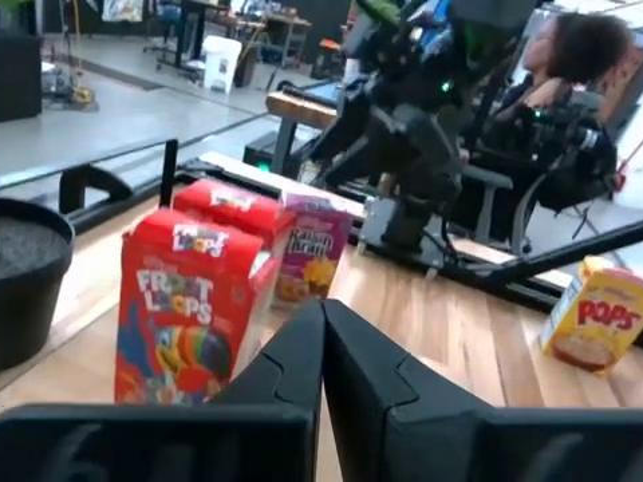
the surface at [66, 56] camera range - 411.2 cm
depth of the surface at [56, 169] - 22.9 cm
3D dist the surface at [126, 40] to the surface at [131, 312] - 604.5 cm
the surface at [126, 40] depth (from camera) - 520.8 cm
farther of the surface at [426, 122] and the surface at [490, 253] - the surface at [490, 253]
closer one (the surface at [553, 339], the surface at [131, 312]) - the surface at [131, 312]
